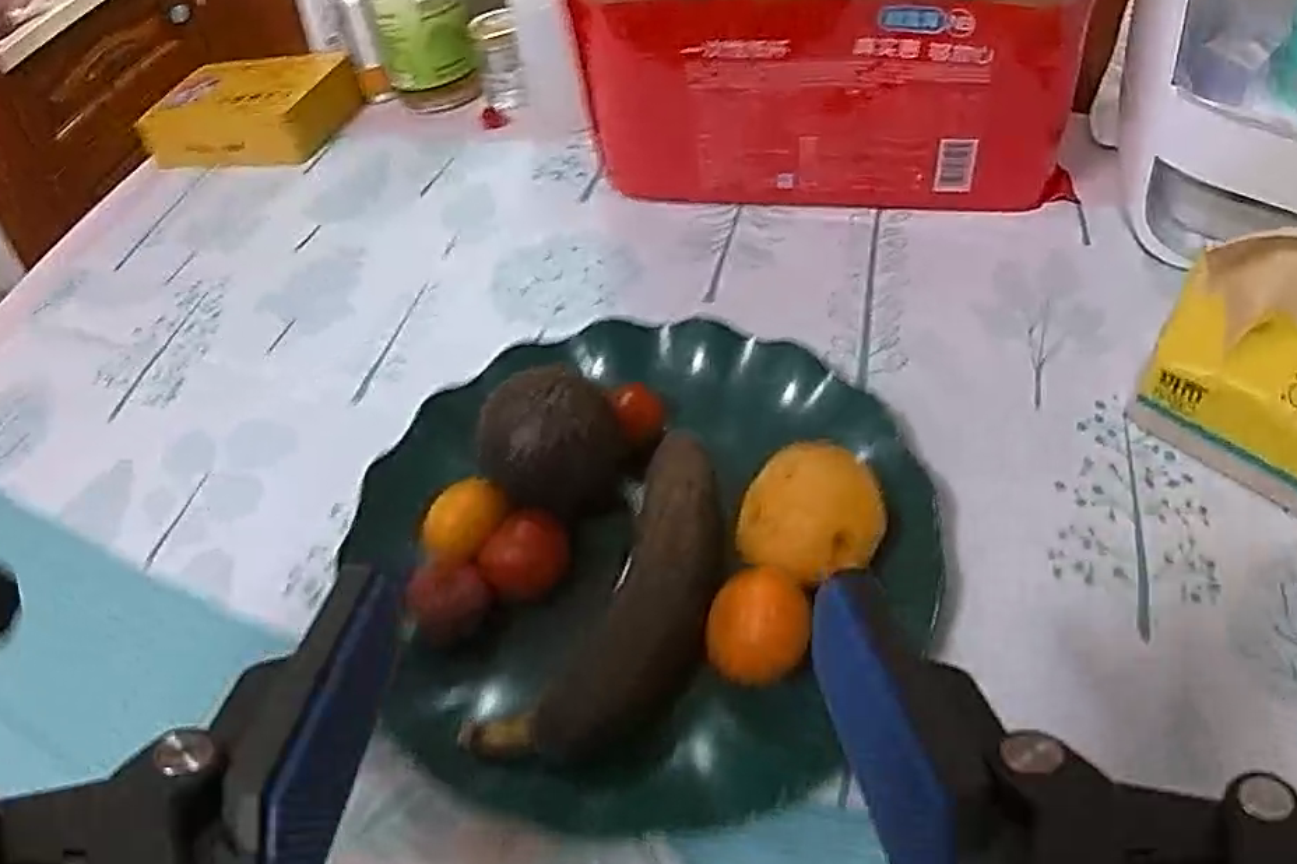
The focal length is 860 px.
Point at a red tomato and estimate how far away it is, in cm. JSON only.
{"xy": [526, 555], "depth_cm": 32.1}
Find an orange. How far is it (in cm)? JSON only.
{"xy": [758, 618], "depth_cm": 28.0}
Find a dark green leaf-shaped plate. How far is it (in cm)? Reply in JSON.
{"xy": [727, 757], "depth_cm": 27.2}
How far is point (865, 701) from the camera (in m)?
0.095
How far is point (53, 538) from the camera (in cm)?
38.9
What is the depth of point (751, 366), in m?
0.387
